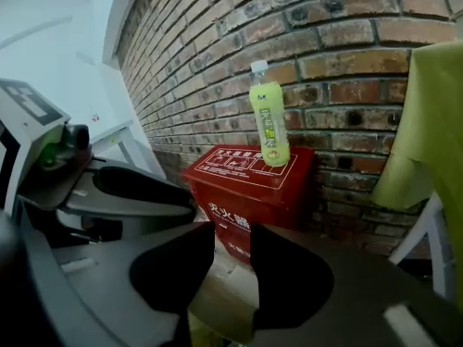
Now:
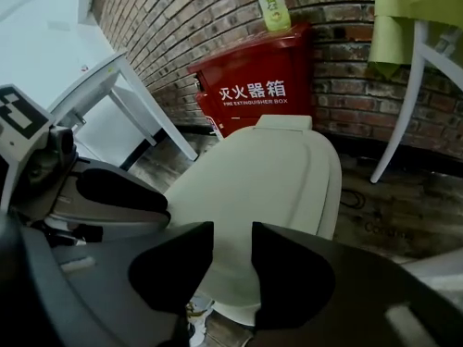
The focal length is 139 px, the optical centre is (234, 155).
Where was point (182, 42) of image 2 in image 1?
[187, 124]
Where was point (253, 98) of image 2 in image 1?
[238, 224]
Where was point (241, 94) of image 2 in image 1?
[228, 216]
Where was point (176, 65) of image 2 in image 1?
[180, 140]
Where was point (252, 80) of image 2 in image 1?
[238, 213]
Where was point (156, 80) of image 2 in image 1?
[162, 143]
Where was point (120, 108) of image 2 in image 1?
[125, 156]
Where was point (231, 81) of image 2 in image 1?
[219, 201]
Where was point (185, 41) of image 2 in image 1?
[190, 125]
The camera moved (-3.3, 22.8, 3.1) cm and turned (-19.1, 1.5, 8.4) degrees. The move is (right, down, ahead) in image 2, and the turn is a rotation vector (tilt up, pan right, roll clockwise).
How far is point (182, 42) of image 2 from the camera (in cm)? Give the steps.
Same point in image 1: (187, 124)
Lens distortion: too large to triangulate
Estimated depth ≈ 54.1 cm
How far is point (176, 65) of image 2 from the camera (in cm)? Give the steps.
Same point in image 1: (180, 140)
Lens distortion: too large to triangulate
Estimated depth ≈ 68.3 cm
